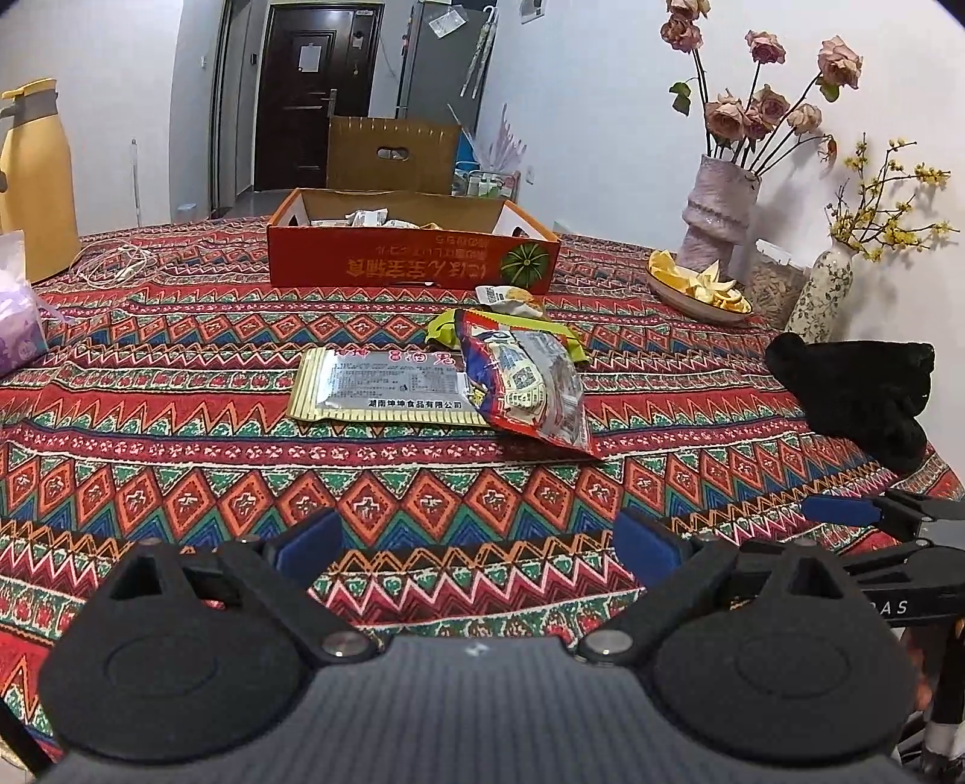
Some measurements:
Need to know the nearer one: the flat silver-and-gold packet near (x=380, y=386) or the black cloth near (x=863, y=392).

the flat silver-and-gold packet

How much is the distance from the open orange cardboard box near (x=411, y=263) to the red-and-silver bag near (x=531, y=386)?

roughly 25.4 centimetres

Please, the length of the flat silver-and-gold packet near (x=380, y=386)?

roughly 12.8 centimetres

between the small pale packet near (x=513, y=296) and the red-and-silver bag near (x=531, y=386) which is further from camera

the small pale packet

